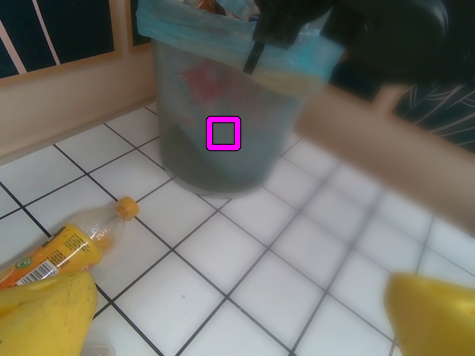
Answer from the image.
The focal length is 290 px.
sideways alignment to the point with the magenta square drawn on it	0.019 m left
